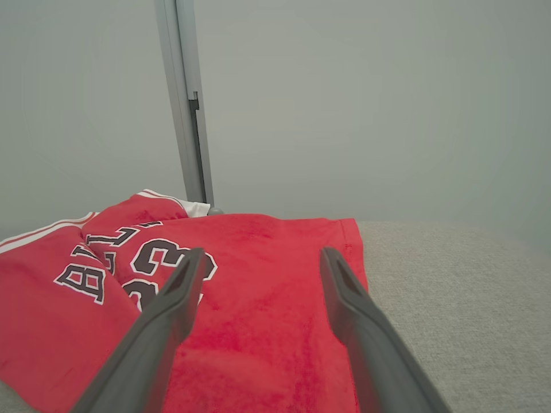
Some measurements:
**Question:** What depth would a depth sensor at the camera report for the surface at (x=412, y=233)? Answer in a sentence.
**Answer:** From the lens, the surface at (x=412, y=233) is about 0.36 m away.

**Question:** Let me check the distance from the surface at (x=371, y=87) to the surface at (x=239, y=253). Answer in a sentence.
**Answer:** A straight line from the surface at (x=371, y=87) to the surface at (x=239, y=253) would be 0.48 m long.

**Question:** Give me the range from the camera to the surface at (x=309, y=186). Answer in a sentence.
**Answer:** The surface at (x=309, y=186) lies at roughly 0.69 m from the camera.

